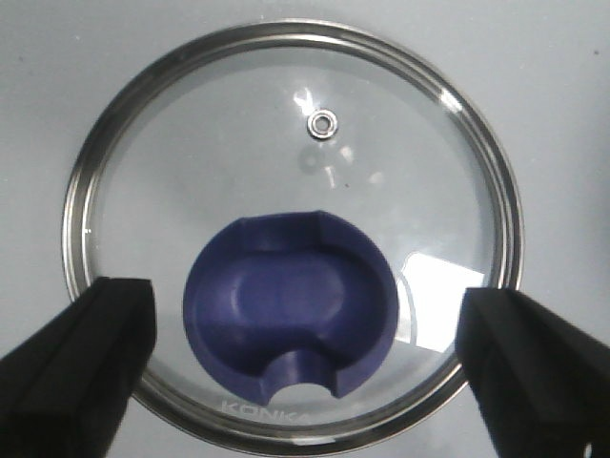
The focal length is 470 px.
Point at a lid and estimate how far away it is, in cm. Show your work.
Position in the image: (287, 118)
Opposite edges: (178, 48), (413, 423)
Size in the image = √((413 - 178)² + (423 - 48)²) = 443 px
True size ≈ 17.6 cm
Depth = focal length × true size / size in the image = 470 × 17.6 / 443 = 18.7 cm
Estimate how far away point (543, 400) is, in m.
0.071
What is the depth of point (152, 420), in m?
0.200
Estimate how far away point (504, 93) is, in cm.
17.7
